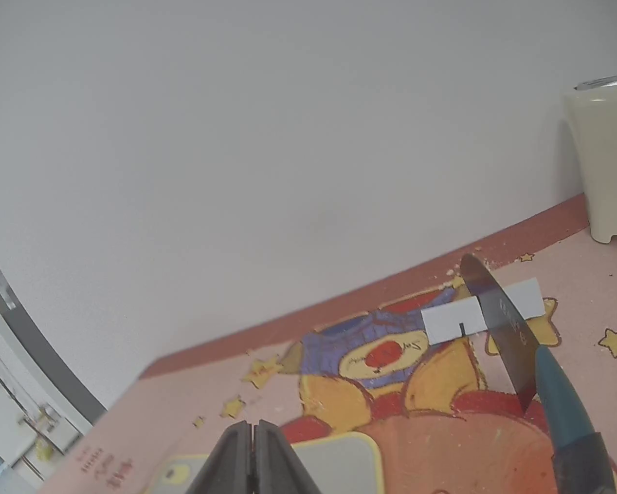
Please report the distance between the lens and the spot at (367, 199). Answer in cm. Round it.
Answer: 37 cm
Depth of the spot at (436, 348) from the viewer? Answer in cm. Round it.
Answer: 19 cm
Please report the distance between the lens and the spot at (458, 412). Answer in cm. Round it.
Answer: 14 cm
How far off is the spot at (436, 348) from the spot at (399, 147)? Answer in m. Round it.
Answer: 0.26 m
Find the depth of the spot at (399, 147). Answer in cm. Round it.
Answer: 34 cm
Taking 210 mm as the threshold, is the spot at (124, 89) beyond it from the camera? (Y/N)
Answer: Y
